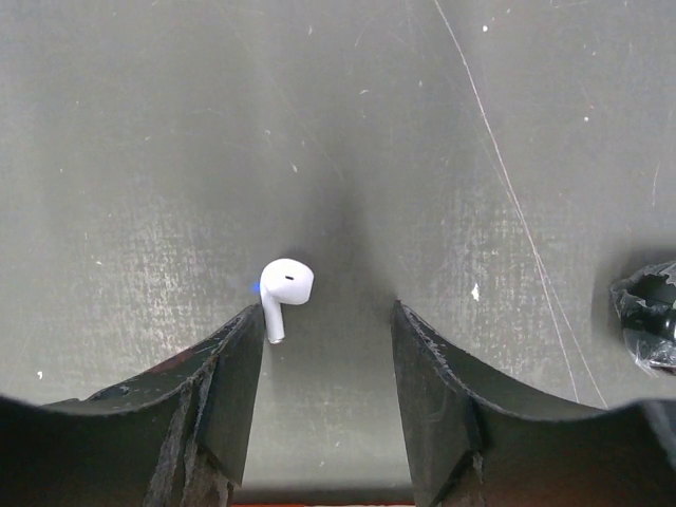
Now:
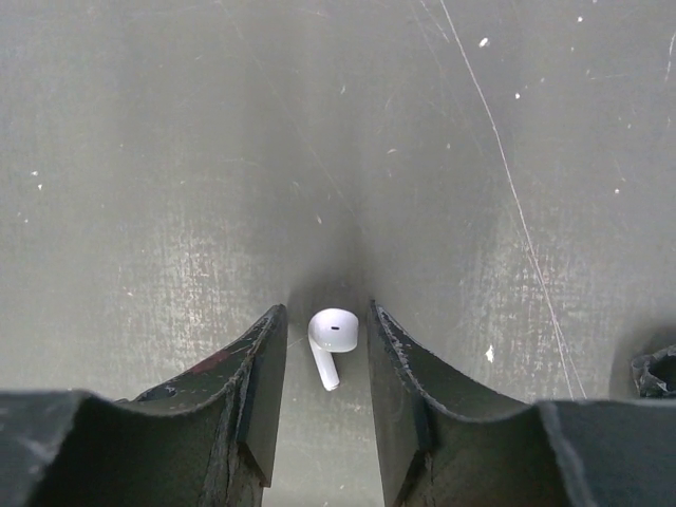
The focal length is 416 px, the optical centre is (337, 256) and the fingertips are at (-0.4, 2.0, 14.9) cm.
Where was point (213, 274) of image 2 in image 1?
[188, 234]
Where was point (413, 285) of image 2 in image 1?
[395, 229]
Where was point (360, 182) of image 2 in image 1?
[334, 125]
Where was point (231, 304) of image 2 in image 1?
[209, 264]
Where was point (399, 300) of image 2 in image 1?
[383, 245]
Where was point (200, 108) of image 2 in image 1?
[160, 58]
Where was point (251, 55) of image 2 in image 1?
out of view
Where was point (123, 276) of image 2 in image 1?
[89, 244]
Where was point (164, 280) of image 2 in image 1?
[135, 245]
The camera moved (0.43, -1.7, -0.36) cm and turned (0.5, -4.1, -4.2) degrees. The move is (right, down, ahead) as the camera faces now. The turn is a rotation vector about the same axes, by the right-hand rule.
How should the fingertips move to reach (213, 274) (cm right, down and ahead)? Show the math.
In image 1: (188, 234)
Lens distortion: small
Without the rotation = (188, 234) rotated by (-0.5, 4.1, 4.2) degrees = (223, 229)
Parallax in y = 229 - 274 = -45 px
Pixels from centre = 229 - 256 = -27 px
Depth = (focal length * move down - pixels from centre * move ahead) / parallax = (416 * (-1.7) - (-27) * (-0.36)) / (-45) = (-707.2 - 9.72) / (-45) = -716.92 / (-45) = 15.9 cm
Right of the camera = (x - centre x) * depth / focal length = (213 - 337) * 15.9 / 416 = -4.7 cm
Down from the camera = (y - centre y) * depth / focal length = (274 - 256) * 15.9 / 416 = 0.7 cm
From the fingertips = (right, down, depth) - fingertips = (-4.7, 0.7, 15.9) - (-0.4, 2.0, 14.9) = (-4.3, -1.3, 1.0) cm
Between the fingers? no
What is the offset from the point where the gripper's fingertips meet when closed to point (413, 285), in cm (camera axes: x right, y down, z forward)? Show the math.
In image 1: (395, 229)
Lens distortion: small
Without the rotation = (395, 229) rotated by (-0.5, 4.1, 4.2) degrees = (427, 238)
Parallax in y = 238 - 285 = -47 px
Pixels from centre = 238 - 256 = -18 px
Depth = (focal length * move down - pixels from centre * move ahead) / parallax = (416 * (-1.7) - (-18) * (-0.36)) / (-47) = (-707.2 - 6.48) / (-47) = -713.68 / (-47) = 15.2 cm
Right of the camera = (x - centre x) * depth / focal length = (413 - 337) * 15.2 / 416 = 2.8 cm
Down from the camera = (y - centre y) * depth / focal length = (285 - 256) * 15.2 / 416 = 1.1 cm
From the fingertips = (right, down, depth) - fingertips = (2.8, 1.1, 15.2) - (-0.4, 2.0, 14.9) = (3.2, -0.9, 0.3) cm
Between the fingers? maybe
